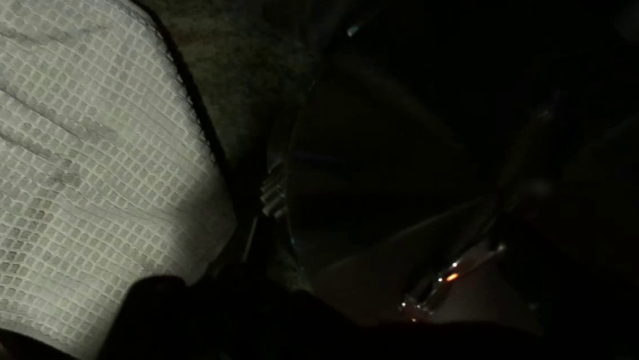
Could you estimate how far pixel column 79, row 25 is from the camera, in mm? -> 456 millimeters
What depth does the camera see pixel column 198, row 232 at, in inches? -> 18.8 inches
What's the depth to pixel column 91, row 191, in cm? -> 47.2 centimeters
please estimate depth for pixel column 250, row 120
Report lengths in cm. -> 49.8 centimeters
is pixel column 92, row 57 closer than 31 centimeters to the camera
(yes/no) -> no
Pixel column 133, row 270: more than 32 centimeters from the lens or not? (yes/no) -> yes
